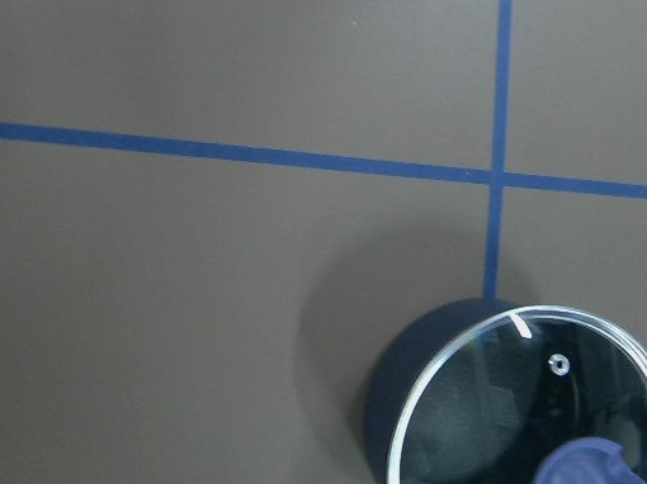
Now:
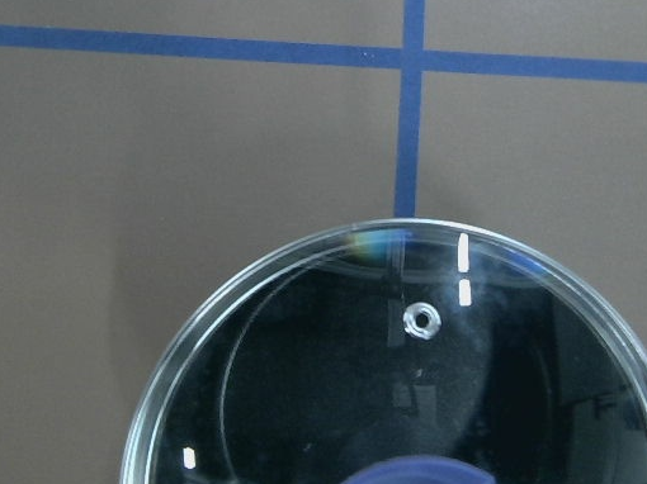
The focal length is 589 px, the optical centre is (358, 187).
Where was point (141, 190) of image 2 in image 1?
[316, 265]
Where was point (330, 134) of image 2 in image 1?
[443, 228]
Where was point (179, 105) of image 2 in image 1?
[343, 205]
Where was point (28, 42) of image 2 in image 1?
[237, 157]
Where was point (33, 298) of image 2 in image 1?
[239, 341]
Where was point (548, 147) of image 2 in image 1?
[579, 239]
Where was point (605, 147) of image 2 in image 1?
[613, 239]
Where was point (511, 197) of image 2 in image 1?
[557, 271]
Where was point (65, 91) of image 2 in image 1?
[263, 193]
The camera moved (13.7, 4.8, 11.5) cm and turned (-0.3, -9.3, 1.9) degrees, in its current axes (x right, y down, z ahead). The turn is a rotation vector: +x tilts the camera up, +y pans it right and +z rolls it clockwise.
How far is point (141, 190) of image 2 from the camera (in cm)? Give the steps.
Same point in image 1: (316, 265)
Lens distortion: small
Corrected for the turn = (316, 265) rotated by (0.3, 9.3, -1.9) degrees = (414, 262)
Disparity in x = 414 - 141 = 273 px
Pixels from centre = 414 - 358 = 56 px
Depth = (focal length * move right - pixels from centre * move ahead) / disparity = (589 * 13.7 - 56 * 11.5) / 273 = (8069.3 - 644) / 273 = 7425.3 / 273 = 27.2 cm
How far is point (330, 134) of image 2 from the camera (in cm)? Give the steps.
Same point in image 1: (443, 228)
Lens distortion: small
Corrected for the turn = (443, 228) rotated by (0.3, 9.3, -1.9) degrees = (545, 222)
Disparity in x = 545 - 330 = 215 px
Pixels from centre = 545 - 358 = 187 px
Depth = (focal length * move right - pixels from centre * move ahead) / disparity = (589 * 13.7 - 187 * 11.5) / 215 = (8069.3 - 2150.5) / 215 = 5918.8 / 215 = 27.5 cm
